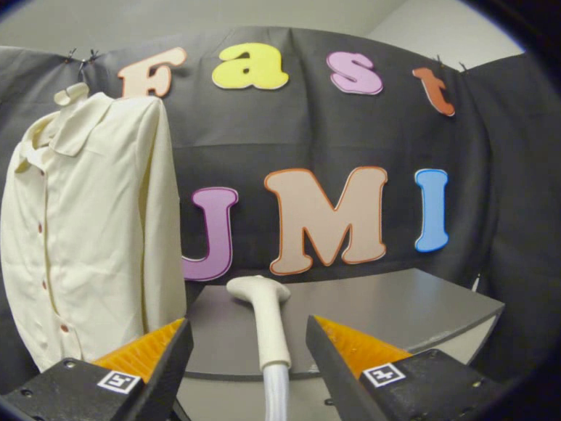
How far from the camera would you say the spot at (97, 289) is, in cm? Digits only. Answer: 21.4
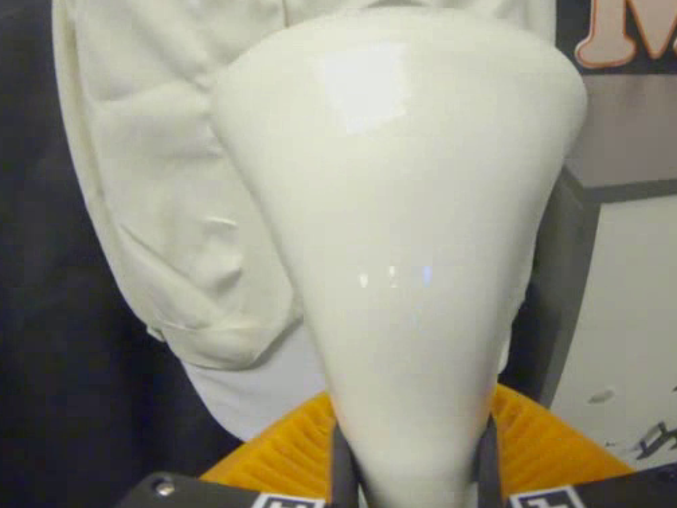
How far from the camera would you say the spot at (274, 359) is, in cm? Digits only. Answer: 40.9
